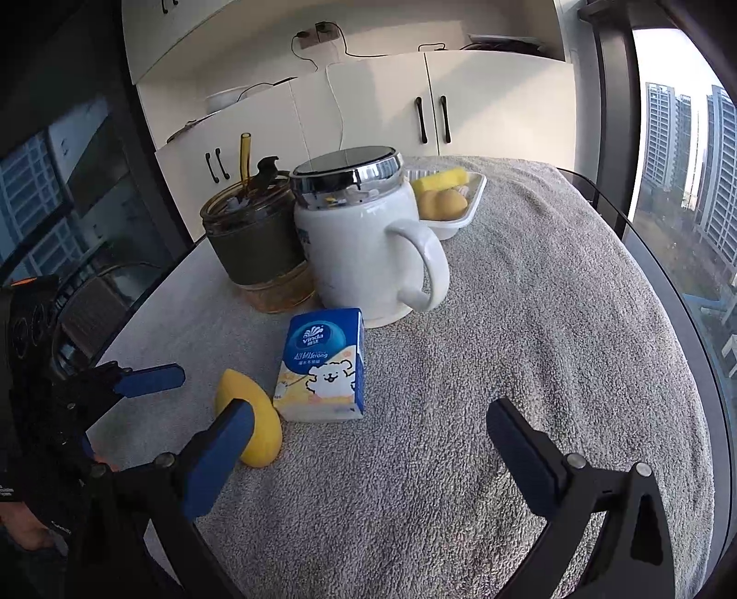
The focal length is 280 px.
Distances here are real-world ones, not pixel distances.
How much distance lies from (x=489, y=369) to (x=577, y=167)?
73.2cm

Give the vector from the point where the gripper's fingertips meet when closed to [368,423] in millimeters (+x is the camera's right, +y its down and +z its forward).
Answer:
(-2, 26, 33)

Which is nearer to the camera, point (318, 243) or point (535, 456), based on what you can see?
point (535, 456)

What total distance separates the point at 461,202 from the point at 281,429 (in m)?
0.273

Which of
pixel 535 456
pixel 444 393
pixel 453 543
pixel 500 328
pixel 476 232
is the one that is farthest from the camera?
pixel 476 232

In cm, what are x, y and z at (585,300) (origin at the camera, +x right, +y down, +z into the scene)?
(18.8, -1.7, 19.3)

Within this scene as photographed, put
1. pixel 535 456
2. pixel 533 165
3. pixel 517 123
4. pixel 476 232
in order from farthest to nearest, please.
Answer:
pixel 517 123 > pixel 533 165 > pixel 476 232 > pixel 535 456

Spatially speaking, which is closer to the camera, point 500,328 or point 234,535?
point 234,535

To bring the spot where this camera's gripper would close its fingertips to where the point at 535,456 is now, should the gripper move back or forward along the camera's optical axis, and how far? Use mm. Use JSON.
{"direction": "back", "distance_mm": 62}

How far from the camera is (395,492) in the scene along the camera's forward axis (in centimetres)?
12.9

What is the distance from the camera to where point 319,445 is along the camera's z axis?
0.157 m

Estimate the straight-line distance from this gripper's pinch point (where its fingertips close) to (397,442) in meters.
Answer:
0.042

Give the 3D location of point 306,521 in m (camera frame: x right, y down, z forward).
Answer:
(-0.035, 0.111, 0.123)

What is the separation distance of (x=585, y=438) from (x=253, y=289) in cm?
26.9

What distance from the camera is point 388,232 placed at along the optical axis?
6.39 inches

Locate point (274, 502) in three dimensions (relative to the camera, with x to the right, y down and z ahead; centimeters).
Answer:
(-5.5, 10.5, 13.1)

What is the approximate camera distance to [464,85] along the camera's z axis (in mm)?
481

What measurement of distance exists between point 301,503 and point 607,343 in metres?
0.237

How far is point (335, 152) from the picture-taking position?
0.185m

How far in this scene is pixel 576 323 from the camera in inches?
7.02

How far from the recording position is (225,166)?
0.815 m

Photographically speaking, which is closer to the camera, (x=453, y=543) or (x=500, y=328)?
(x=453, y=543)

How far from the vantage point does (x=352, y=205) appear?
154 millimetres

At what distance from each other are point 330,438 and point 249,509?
7.0 cm

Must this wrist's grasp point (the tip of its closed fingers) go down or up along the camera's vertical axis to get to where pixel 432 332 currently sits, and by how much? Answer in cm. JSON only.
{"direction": "up", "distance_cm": 2.7}

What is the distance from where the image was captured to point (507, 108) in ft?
1.598

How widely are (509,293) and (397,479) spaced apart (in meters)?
0.169
